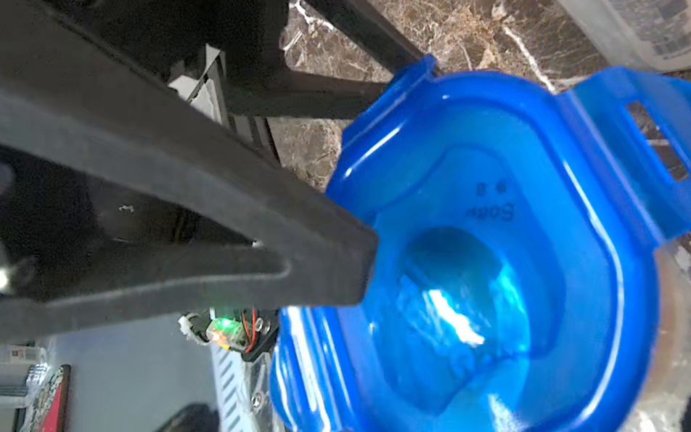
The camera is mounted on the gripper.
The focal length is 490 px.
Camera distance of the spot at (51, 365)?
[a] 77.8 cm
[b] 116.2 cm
a

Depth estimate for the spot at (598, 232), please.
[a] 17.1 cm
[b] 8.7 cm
b

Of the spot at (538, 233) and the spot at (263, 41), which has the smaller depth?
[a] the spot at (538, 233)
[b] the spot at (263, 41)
a

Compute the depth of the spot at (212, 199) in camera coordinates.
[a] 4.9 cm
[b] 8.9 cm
b

